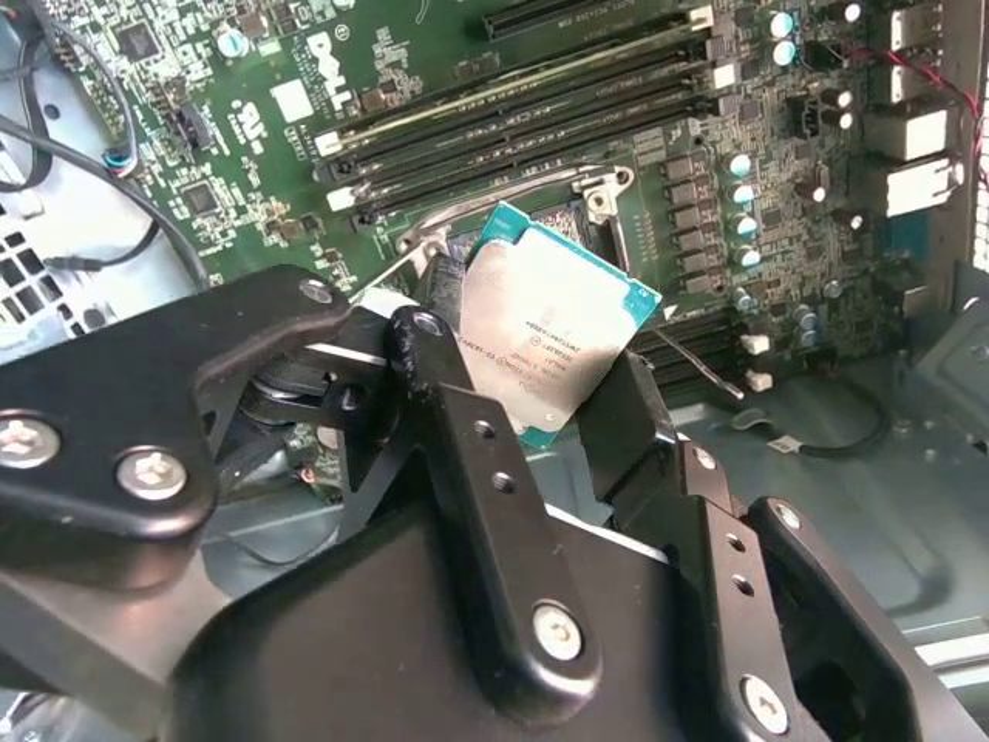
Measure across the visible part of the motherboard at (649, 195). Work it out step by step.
Real size ≈ 31.6 cm
Opposite edges: (150, 195), (949, 195)
Apparent size = 949 - 150 = 799 px
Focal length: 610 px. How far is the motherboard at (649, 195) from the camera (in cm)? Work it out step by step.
Distance = focal length × real size / apparent size = 610 × 31.6 / 799 = 24.1 cm
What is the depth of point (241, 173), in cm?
25.0
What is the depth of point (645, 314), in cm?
14.4
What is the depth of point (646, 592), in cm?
8.3
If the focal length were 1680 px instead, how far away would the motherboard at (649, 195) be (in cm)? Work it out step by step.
Distance = focal length × real size / apparent size = 1680 × 31.6 / 799 = 66.4 cm
